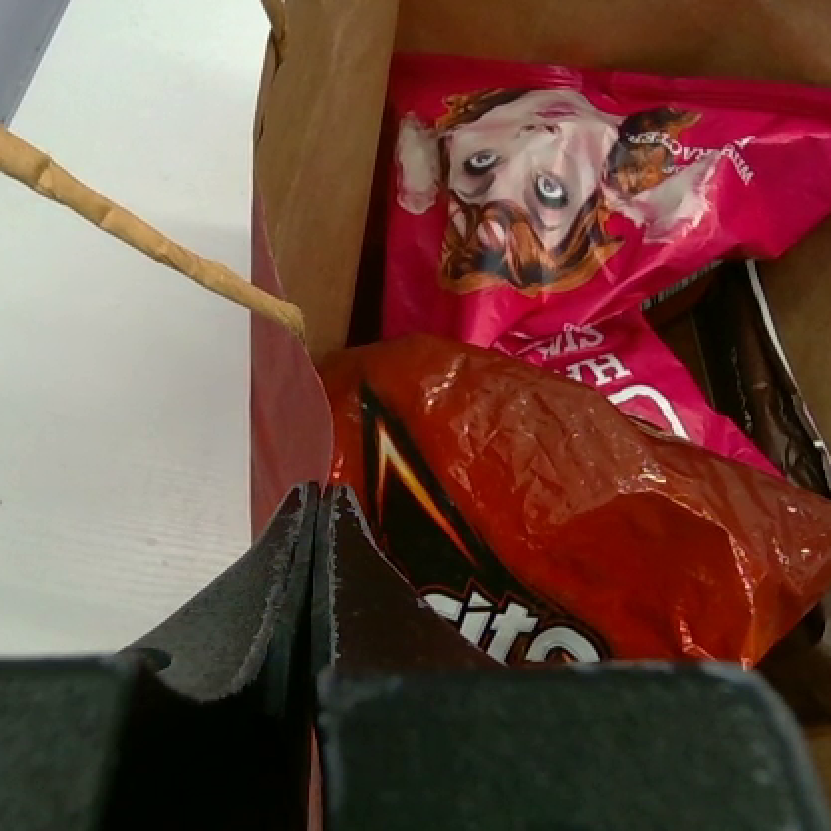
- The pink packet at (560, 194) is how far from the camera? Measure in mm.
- Roughly 248 mm
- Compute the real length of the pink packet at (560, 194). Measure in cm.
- Roughly 13.6 cm
